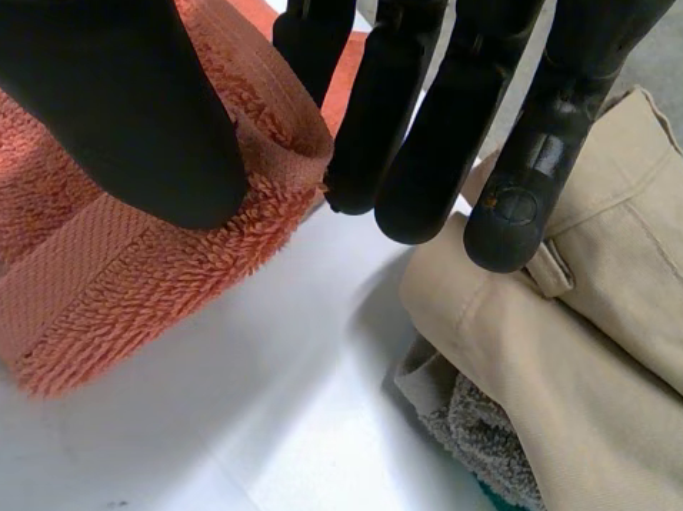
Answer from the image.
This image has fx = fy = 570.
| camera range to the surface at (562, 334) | 197 mm. |
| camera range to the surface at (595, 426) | 184 mm. |
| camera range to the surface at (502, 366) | 193 mm. |
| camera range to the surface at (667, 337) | 181 mm. |
